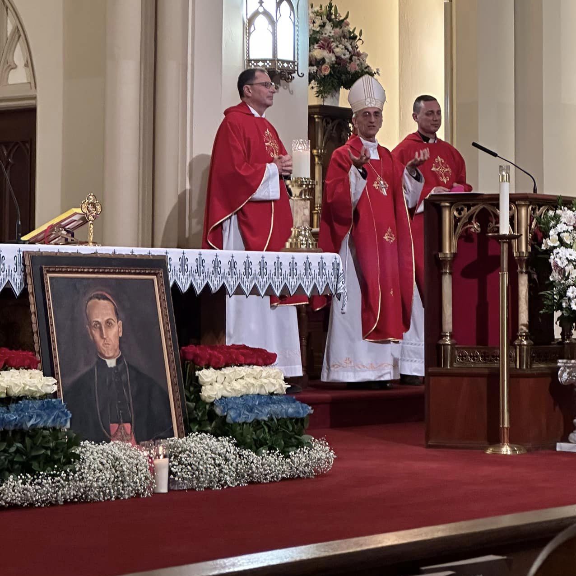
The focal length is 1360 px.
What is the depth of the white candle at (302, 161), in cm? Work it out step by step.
Opposite edges: (300, 138), (301, 178)
Real size ≈ 20.8 cm
Apparent size = √((301 − 300)² + (178 − 138)²) = 40 px
Depth = focal length × real size ÷ apparent size = 1360 × 20.8 ÷ 40 = 707.2 cm
